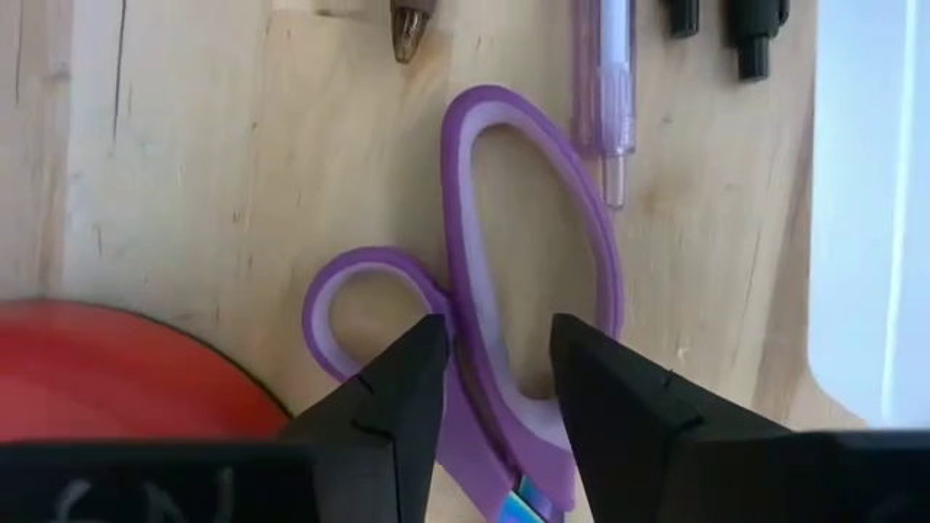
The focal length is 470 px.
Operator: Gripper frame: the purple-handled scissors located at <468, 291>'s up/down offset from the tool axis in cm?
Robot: The TCP, moving up or down in the tool frame to center on the purple-handled scissors located at <468, 291>, needs to go 1.4 cm up.
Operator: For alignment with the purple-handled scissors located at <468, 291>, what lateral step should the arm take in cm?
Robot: The lateral shift required before the jaws line up with the purple-handled scissors located at <468, 291> is 1.0 cm to the left.
